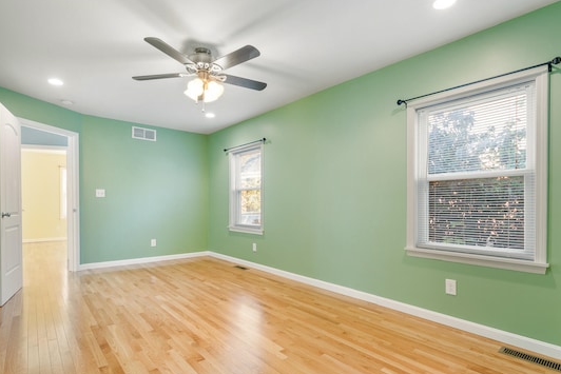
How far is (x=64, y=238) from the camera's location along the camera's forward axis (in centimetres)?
821

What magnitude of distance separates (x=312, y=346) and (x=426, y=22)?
268 cm

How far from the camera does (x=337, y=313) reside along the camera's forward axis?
2883 mm

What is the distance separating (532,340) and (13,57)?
5106mm

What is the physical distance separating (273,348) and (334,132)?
254cm

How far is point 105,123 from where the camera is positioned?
4.87 meters

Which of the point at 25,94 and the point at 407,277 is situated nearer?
the point at 407,277

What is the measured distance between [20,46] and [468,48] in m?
3.97

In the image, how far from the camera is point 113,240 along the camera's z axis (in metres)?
4.87

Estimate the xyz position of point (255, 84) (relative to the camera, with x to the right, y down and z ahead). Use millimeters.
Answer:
(-244, -970, 2841)

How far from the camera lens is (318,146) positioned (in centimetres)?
389

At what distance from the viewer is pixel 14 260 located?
3329 millimetres

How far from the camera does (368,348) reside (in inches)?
86.6

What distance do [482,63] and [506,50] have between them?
166 mm

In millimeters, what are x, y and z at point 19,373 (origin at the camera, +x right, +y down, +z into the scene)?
(-1685, 1205, 1755)

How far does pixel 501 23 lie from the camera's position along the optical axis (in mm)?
2474

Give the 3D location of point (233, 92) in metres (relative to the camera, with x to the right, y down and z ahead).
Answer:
(-0.61, -1.21, 3.80)

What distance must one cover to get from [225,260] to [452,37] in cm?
458

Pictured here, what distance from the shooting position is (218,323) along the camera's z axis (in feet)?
8.50

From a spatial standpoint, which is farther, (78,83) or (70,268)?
(70,268)

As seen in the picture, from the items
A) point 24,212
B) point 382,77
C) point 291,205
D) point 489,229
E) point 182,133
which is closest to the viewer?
point 489,229

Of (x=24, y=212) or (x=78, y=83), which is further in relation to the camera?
(x=24, y=212)

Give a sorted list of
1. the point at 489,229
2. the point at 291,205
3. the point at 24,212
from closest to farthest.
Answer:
the point at 489,229
the point at 291,205
the point at 24,212
